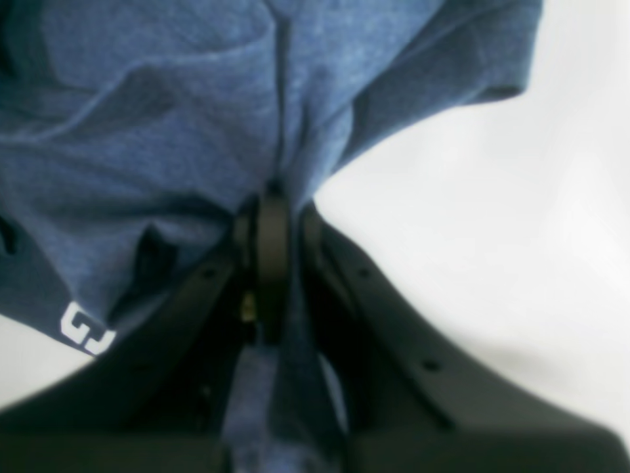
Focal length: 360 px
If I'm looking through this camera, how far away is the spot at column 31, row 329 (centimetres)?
19.7
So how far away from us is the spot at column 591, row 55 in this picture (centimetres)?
12.0
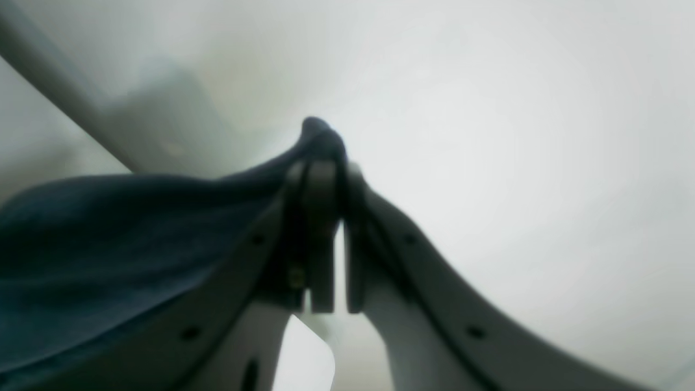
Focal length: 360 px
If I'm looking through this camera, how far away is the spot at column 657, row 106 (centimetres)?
43.2
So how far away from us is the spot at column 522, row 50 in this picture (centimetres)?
42.4
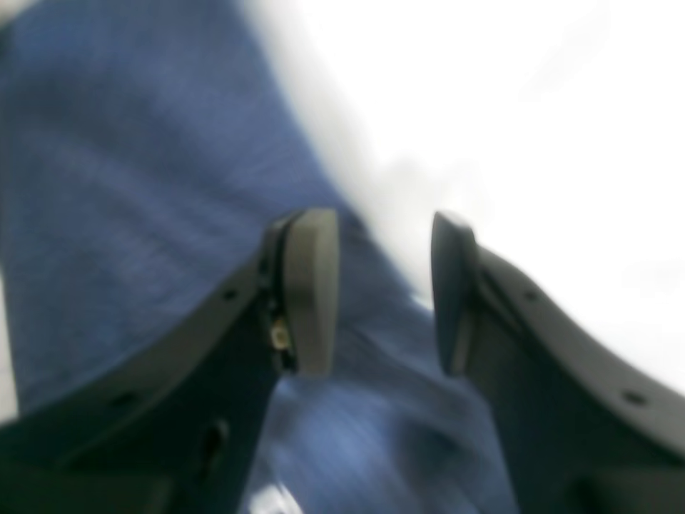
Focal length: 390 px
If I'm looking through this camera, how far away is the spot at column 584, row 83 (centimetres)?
17.8
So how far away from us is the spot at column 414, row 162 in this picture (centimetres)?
18.9
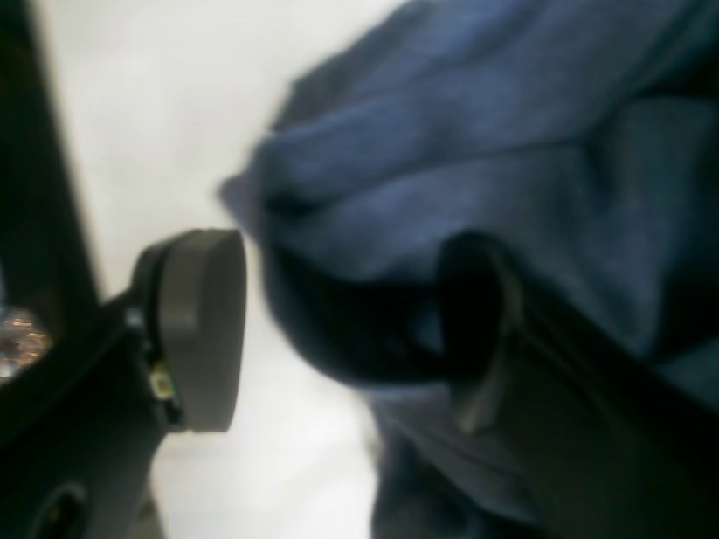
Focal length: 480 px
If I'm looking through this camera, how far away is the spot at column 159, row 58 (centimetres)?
23.9
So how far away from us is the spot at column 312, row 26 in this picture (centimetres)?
22.2
